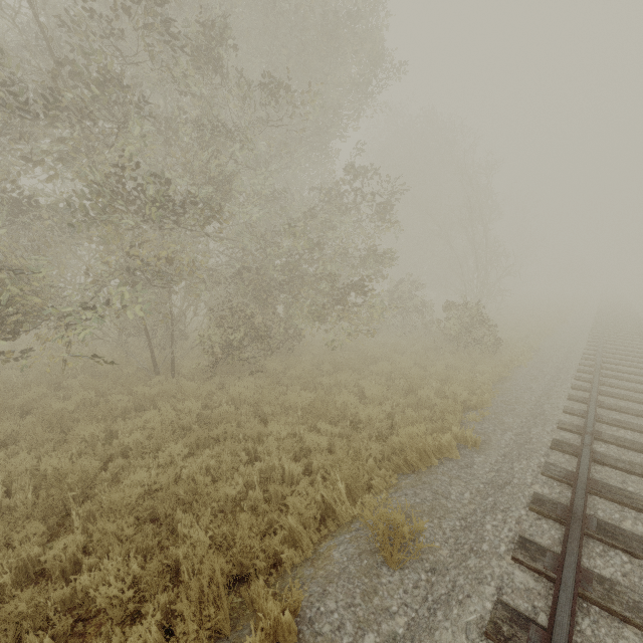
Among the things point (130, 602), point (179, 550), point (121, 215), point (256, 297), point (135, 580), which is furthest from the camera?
point (256, 297)

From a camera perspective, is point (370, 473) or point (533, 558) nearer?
point (533, 558)

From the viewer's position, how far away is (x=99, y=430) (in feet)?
21.4

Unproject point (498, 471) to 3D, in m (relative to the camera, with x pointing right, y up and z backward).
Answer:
(2.87, -2.43, -5.21)

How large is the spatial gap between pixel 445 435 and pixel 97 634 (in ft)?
17.0

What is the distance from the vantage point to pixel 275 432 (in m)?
6.37

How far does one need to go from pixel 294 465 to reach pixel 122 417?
4758 millimetres

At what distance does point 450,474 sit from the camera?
512 cm

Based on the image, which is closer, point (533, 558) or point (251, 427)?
point (533, 558)

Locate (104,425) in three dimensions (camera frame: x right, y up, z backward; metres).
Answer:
(-4.52, -2.17, -6.71)

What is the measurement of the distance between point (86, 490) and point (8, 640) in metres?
2.09

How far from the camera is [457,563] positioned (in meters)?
3.52

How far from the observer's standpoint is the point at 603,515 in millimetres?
4152

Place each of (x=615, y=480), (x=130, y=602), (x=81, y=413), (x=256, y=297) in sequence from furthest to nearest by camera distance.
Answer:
(x=256, y=297) > (x=81, y=413) > (x=615, y=480) > (x=130, y=602)

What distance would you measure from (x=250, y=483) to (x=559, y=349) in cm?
1406

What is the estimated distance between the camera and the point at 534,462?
5.25 metres

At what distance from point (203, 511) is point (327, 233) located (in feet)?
29.6

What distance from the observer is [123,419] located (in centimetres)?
765

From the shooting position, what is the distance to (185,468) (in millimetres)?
5578

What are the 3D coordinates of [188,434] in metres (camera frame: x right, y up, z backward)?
(-2.64, -2.25, -6.39)

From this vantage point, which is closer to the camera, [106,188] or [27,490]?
[27,490]

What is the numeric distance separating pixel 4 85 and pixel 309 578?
9.11 metres

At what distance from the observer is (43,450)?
19.4ft
